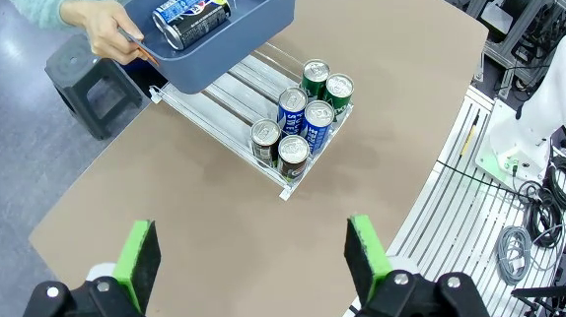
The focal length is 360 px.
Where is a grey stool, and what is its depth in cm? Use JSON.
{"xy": [72, 67], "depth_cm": 146.0}
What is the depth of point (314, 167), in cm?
70.5
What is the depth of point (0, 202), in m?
1.57
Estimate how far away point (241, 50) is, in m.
0.58
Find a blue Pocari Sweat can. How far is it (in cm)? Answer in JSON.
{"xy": [292, 103], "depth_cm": 61.5}
